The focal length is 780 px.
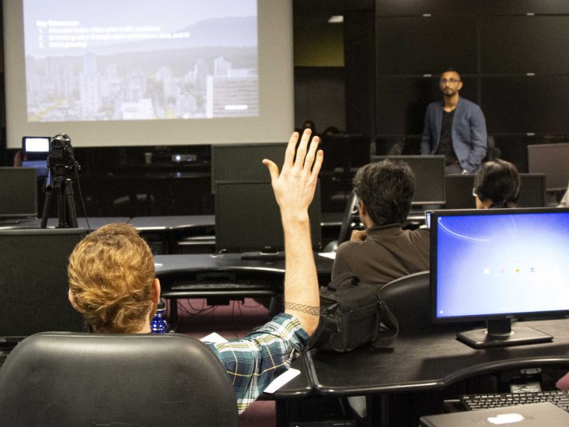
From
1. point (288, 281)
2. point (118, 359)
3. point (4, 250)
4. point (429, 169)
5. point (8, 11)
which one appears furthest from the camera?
point (8, 11)

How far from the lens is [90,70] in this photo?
7306mm

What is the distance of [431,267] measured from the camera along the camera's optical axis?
7.80 ft

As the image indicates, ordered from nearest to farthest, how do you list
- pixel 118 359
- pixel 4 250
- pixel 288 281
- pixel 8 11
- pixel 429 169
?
1. pixel 118 359
2. pixel 288 281
3. pixel 4 250
4. pixel 429 169
5. pixel 8 11

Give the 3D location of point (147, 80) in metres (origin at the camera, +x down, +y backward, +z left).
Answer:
(-1.25, -7.34, 1.29)

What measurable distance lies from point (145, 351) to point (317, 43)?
6.37m

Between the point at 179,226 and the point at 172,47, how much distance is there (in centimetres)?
268

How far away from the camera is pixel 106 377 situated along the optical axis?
128cm

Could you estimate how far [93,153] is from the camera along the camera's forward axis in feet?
24.0

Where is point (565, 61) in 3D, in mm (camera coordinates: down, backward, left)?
(-1441, -7390, -2671)

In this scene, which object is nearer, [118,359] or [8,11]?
[118,359]

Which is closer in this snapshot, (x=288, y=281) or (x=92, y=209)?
(x=288, y=281)

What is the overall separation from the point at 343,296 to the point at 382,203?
0.77 meters

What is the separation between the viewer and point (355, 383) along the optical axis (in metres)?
2.04

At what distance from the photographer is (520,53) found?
7.33 m

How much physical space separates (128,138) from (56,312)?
5.06 m

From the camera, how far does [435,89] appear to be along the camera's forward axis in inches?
286

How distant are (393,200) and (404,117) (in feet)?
14.9

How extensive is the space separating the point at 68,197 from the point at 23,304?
1.18 meters

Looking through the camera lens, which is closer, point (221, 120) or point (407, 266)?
point (407, 266)

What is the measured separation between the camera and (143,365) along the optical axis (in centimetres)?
128

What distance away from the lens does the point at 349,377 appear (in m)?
2.10

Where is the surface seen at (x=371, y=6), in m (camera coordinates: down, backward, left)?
(-1.92, -7.23, -0.81)
